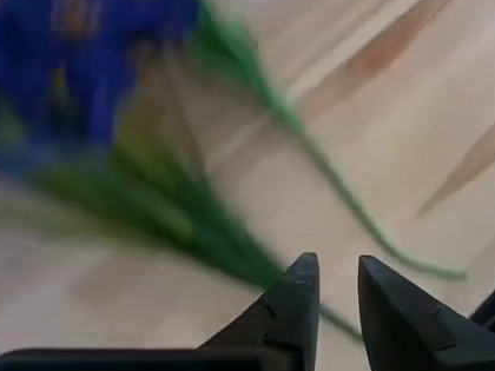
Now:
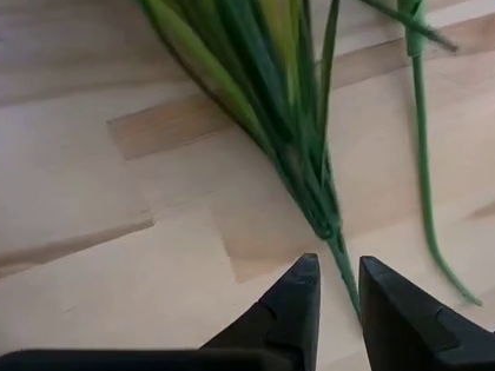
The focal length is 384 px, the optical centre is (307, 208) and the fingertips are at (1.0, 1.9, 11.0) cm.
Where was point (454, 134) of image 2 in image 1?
[366, 161]
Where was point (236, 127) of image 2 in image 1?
[167, 247]
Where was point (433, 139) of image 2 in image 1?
[348, 173]
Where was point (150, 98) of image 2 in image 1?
[91, 257]
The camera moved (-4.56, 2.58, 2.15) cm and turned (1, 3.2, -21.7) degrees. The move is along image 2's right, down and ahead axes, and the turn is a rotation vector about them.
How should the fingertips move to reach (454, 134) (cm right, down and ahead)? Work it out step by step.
Match in image 1: (366, 161)
Lens distortion: small
With the camera's turn undone = (366, 161) rotated by (-1, -3.2, 21.7) degrees = (356, 189)
Parallax in x = 356 - 454 = -98 px
Pixels from centre = 356 - 307 = 49 px
Depth = (focal length * move right - pixels from centre * move ahead) / parallax = (384 * (-4.56) - 49 * 2.15) / (-98) = (-1751.04 - 105.35) / (-98) = -1856.39 / (-98) = 18.9 cm
Right of the camera = (x - centre x) * depth / focal length = (454 - 307) * 18.9 / 384 = 7.2 cm
Down from the camera = (y - centre y) * depth / focal length = (134 - 208) * 18.9 / 384 = -3.6 cm
From the fingertips = (right, down, depth) - fingertips = (7.2, -3.6, 18.9) - (1.0, 1.9, 11.0) = (6.2, -5.5, 7.9) cm
Between the fingers? no
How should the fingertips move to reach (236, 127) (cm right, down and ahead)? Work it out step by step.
Match in image 1: (167, 247)
Lens distortion: small
With the camera's turn undone = (167, 247) rotated by (-1, -3.2, 21.7) degrees = (137, 195)
Parallax in x = 137 - 236 = -99 px
Pixels from centre = 137 - 307 = -170 px
Depth = (focal length * move right - pixels from centre * move ahead) / parallax = (384 * (-4.56) - (-170) * 2.15) / (-99) = (-1751.04 - (-365.5)) / (-99) = -1385.54 / (-99) = 14.0 cm
Right of the camera = (x - centre x) * depth / focal length = (236 - 307) * 14.0 / 384 = -2.6 cm
Down from the camera = (y - centre y) * depth / focal length = (127 - 208) * 14.0 / 384 = -3.0 cm
From the fingertips = (right, down, depth) - fingertips = (-2.6, -3.0, 14.0) - (1.0, 1.9, 11.0) = (-3.6, -4.9, 3.0) cm
Between the fingers? no
